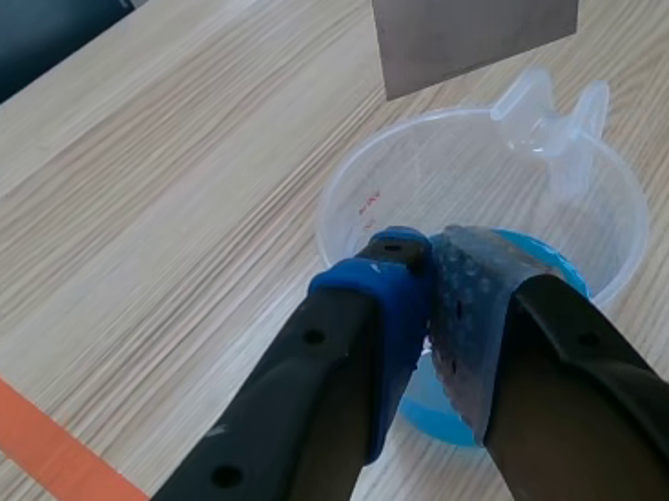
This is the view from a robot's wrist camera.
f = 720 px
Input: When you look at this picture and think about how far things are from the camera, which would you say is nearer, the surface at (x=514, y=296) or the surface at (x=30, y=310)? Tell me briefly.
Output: I'd say the surface at (x=514, y=296).
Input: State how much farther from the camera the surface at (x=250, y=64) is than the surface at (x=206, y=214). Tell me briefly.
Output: Close to 0.079m.
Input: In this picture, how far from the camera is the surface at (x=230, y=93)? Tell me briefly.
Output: I'd say 0.410m.
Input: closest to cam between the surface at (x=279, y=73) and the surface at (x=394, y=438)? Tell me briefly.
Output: That's the surface at (x=394, y=438).
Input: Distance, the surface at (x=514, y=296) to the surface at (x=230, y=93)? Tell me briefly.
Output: 0.337m or so.
